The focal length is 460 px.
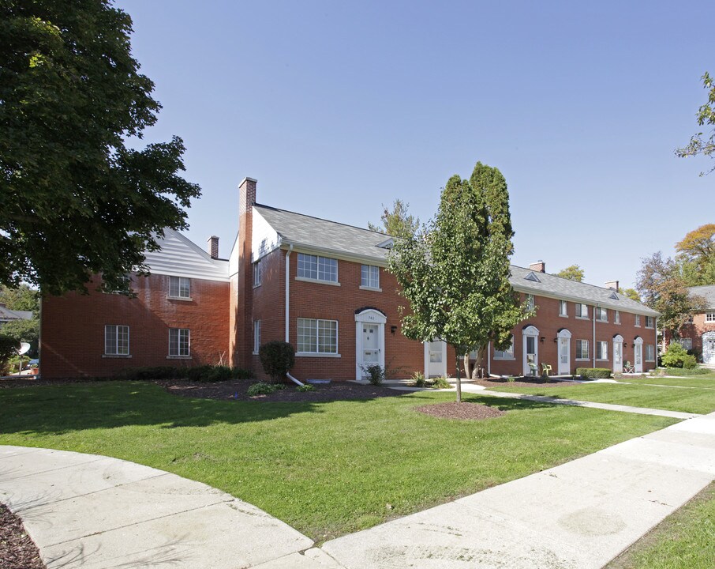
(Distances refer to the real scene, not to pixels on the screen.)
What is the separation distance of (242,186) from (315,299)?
22.6ft

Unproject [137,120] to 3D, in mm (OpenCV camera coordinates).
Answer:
(-6835, -5093, 14305)

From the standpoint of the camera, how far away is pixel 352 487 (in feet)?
17.1

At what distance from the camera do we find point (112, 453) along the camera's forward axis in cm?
674

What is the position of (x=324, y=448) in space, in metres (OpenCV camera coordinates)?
(-0.50, 2.51, 7.06)

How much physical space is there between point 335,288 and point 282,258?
257 centimetres

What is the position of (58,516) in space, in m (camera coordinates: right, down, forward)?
(-2.84, 2.20, 4.37)

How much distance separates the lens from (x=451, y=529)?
4.15 m

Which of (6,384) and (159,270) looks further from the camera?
(159,270)

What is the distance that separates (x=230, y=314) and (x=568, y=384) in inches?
668

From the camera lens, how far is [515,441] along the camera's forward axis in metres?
7.84

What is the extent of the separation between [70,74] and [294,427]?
9.72m

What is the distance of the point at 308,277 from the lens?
18125mm

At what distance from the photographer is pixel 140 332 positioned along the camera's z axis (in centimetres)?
2148

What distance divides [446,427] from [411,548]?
17.2 ft

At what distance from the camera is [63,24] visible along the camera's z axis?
11.8m

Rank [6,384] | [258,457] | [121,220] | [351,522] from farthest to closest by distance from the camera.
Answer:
[6,384] > [121,220] > [258,457] > [351,522]

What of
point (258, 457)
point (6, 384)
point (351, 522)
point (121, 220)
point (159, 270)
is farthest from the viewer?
point (159, 270)

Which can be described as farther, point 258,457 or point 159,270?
point 159,270

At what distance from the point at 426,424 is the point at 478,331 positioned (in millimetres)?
2747

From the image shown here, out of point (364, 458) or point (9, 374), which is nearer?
point (364, 458)

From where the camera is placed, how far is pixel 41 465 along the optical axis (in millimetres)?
6148

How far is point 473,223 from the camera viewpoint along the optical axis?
1115cm
